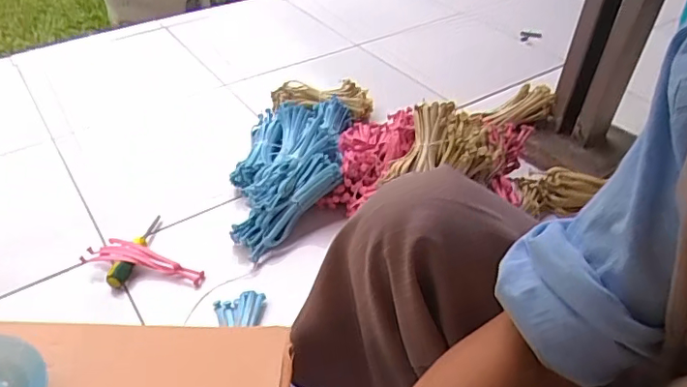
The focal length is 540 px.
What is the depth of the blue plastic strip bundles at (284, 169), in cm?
101.3
